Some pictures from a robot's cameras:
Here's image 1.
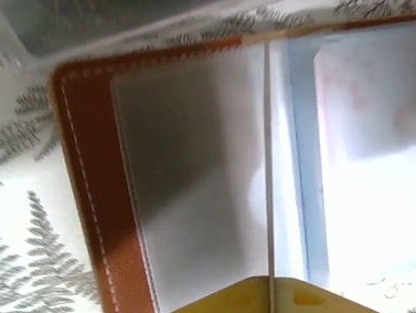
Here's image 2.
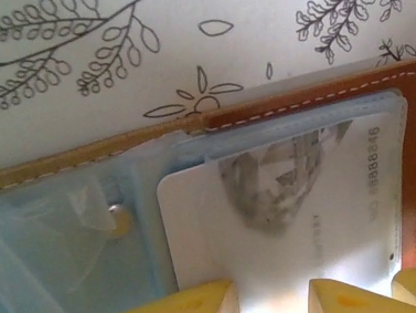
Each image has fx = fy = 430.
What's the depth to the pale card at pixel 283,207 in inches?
About 3.6 in
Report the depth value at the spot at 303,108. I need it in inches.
About 3.5 in
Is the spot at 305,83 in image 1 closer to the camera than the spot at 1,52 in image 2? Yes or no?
No
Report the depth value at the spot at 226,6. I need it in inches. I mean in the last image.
About 3.1 in
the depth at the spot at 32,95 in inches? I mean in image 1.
About 5.4 in
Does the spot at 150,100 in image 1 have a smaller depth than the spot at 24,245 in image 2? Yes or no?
No
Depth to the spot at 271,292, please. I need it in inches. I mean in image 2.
About 3.9 in
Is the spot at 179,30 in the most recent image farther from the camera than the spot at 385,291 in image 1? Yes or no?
No
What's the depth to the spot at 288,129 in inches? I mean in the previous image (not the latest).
About 5.5 in
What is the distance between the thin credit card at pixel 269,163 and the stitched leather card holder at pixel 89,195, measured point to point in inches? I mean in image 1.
About 2.3 in
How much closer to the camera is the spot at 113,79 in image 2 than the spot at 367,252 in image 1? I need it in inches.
3.1 in
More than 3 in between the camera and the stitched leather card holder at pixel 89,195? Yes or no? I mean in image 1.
Yes
